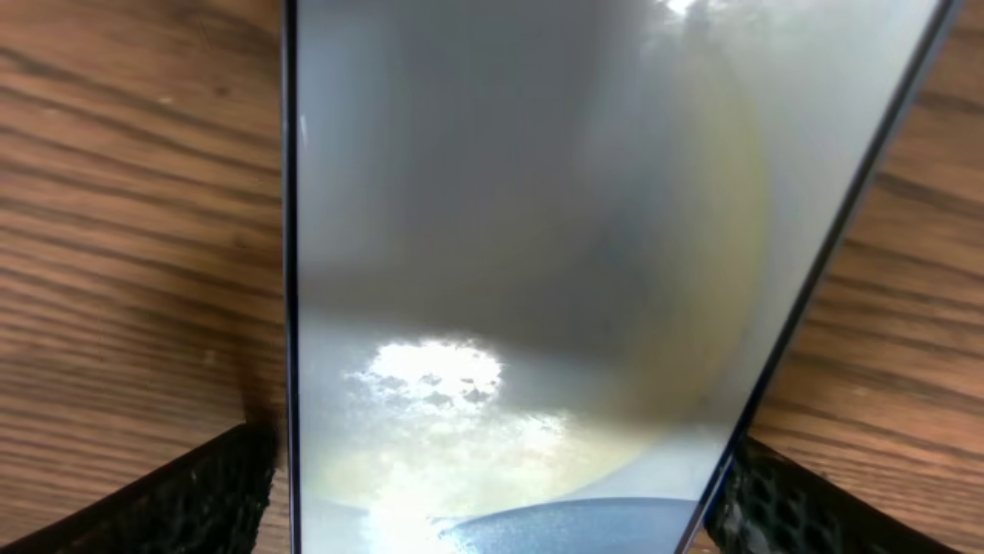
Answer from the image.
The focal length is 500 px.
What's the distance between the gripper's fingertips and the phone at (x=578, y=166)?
56 millimetres
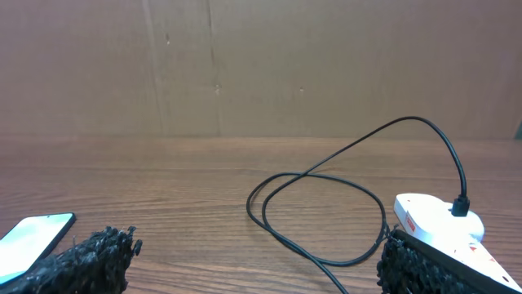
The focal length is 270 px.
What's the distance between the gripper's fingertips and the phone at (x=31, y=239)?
383 millimetres
